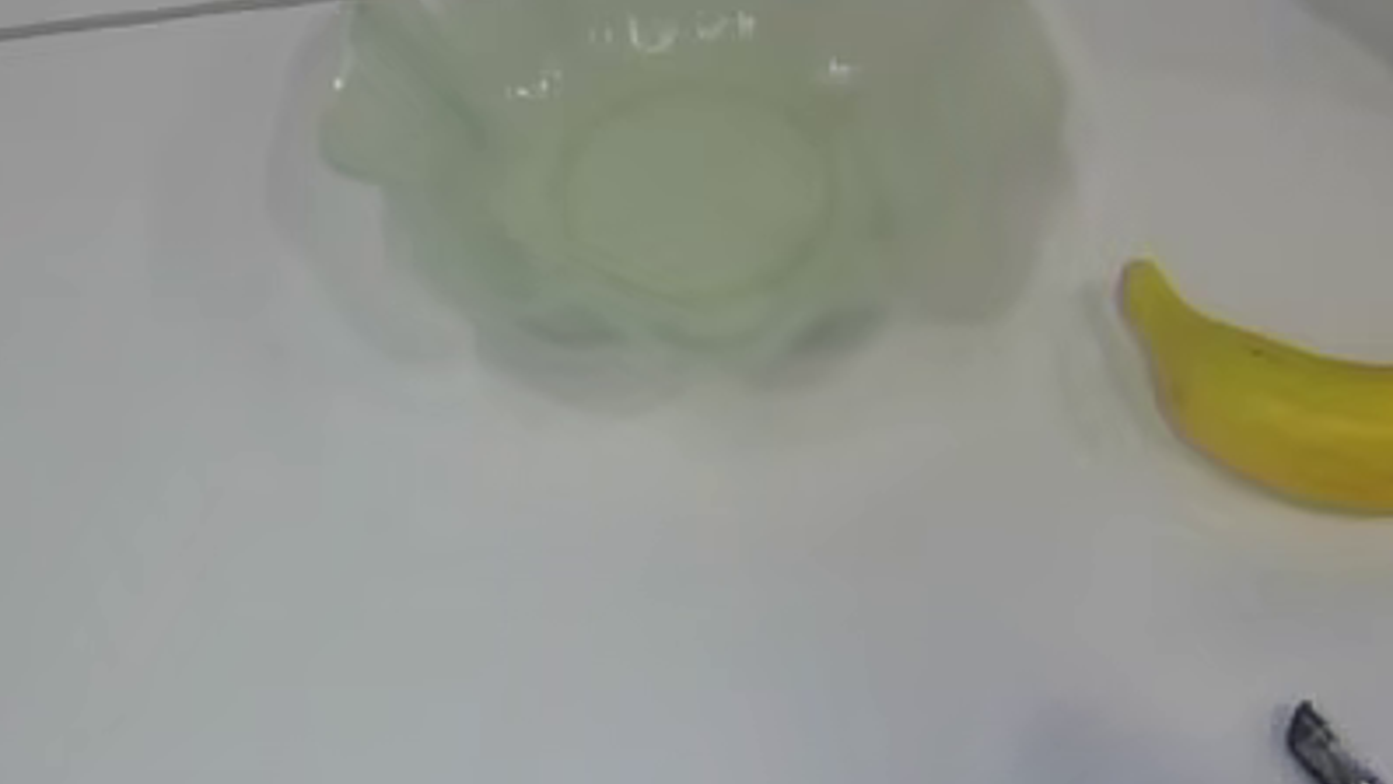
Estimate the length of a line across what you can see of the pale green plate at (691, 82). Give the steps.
Real span: about 21.6 cm
Edge pixels: (347, 46), (1055, 135)
Span in pixels = sqrt((1055 - 347)^2 + (135 - 46)^2) = 714 px
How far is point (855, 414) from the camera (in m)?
0.518
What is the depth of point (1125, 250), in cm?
54.8
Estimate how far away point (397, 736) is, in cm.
46.7
